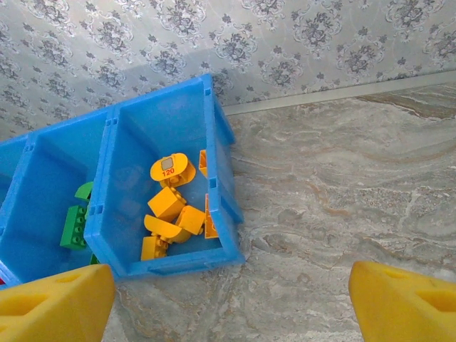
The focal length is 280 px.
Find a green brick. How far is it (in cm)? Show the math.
Pixel: (72, 240)
Edges: (73, 206), (73, 249)
Size in the image = 249 - 206 = 43 px
Actual size ≈ 6.7 cm
Distance from the camera = focal length * actual size / size in the image = 280 * 6.7 / 43 = 43.6 cm
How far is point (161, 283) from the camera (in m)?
0.375
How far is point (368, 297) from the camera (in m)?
0.083
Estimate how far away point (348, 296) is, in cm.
30.2
